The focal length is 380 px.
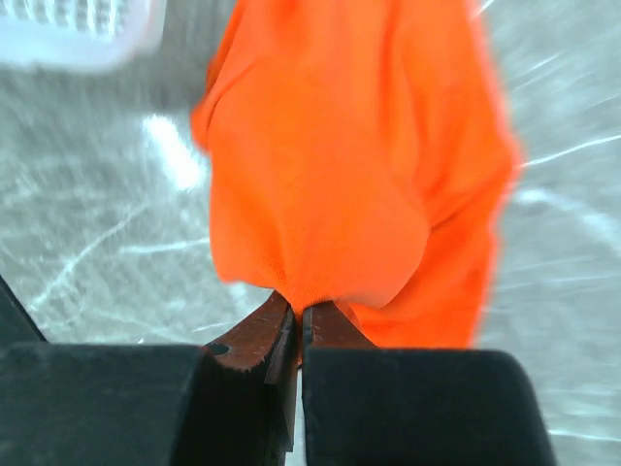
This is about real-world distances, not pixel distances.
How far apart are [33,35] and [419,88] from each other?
305 millimetres

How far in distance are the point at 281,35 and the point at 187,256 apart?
191 mm

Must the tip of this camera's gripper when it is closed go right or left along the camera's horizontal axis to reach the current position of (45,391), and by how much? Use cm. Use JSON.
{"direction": "left", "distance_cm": 1.8}

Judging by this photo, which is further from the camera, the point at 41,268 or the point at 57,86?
the point at 41,268

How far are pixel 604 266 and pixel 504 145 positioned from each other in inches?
5.96

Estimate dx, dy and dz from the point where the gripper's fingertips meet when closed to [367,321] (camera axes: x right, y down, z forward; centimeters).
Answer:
(4.4, 5.3, 15.1)

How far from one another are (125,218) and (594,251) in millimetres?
402

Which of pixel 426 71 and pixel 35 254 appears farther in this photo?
pixel 35 254

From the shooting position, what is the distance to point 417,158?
0.896 feet

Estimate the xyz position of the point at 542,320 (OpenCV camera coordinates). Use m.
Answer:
(0.199, 0.079, 0.334)

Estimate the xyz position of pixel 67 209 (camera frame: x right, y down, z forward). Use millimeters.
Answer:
(-213, -19, 321)

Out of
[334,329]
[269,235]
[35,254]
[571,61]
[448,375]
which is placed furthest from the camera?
[35,254]

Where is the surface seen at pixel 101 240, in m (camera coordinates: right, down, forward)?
(-0.186, 0.008, 0.325)

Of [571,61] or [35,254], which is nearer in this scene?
[571,61]

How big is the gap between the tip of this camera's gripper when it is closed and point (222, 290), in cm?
20.0

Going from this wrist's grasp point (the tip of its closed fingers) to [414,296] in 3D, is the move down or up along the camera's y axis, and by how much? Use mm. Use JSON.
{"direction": "down", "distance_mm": 32}

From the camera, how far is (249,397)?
5.1cm

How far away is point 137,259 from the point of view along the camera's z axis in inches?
12.88

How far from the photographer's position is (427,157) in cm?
28.1

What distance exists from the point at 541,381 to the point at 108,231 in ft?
1.332

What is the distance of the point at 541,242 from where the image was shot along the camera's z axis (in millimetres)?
324

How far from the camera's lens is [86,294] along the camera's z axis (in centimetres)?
33.2

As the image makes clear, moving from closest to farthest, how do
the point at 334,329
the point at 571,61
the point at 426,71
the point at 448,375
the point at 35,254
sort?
1. the point at 448,375
2. the point at 334,329
3. the point at 426,71
4. the point at 571,61
5. the point at 35,254

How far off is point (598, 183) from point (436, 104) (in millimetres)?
162

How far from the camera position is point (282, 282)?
0.402 feet

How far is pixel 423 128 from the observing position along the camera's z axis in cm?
27.8

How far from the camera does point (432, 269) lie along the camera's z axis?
0.292 m
